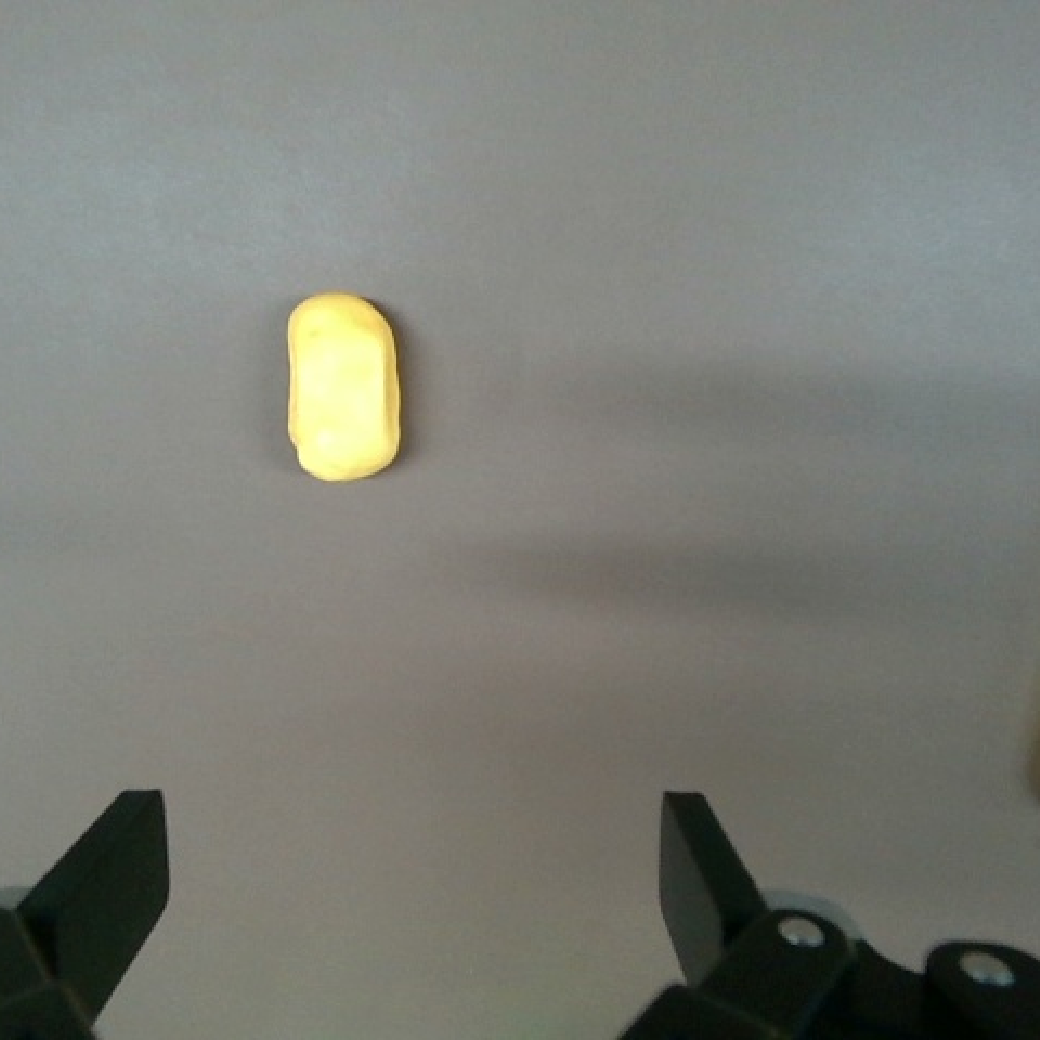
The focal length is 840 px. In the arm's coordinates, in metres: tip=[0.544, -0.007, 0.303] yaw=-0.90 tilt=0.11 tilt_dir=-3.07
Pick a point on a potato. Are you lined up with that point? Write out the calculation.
Potato: pixel (345, 388)
Spot straight below the gripper: (483, 546)
Offset right in the image ≈ -0.061 m
Offset up in the image ≈ 0.085 m
Image right, in the arm's axes = (cos(yaw), sin(yaw)) = (cos(-0.90), sin(-0.90)) = (0.622, -0.783)
Image up, in the arm's axes = (-sin(yaw), cos(yaw)) = (0.783, 0.622)
Move = offset right × image right + offset up × image up = -0.061 × (0.622, -0.783) + 0.085 × (0.783, 0.622) = (0.029, 0.101) m
New position = tip + move = (0.544, -0.007) + (0.029, 0.101) = (0.573, 0.094) m
Distance to move = √(0.029² + 0.101²) = 0.105 m
Lined up (within 0.02 m)? 0.105 ≥ 0.02, so no
